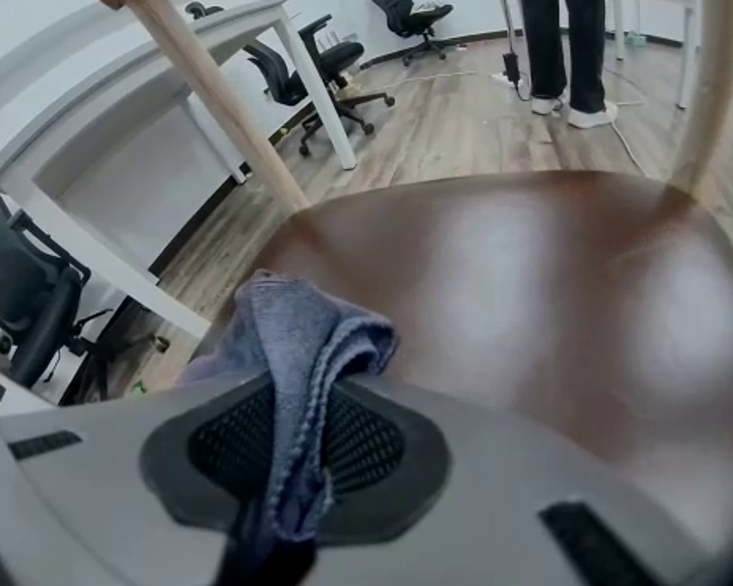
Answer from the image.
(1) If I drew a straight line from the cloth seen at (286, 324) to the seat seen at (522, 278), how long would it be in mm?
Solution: 115 mm
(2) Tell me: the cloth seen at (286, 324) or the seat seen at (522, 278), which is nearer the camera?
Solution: the cloth
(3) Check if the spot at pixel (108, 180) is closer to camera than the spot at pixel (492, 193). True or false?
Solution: false
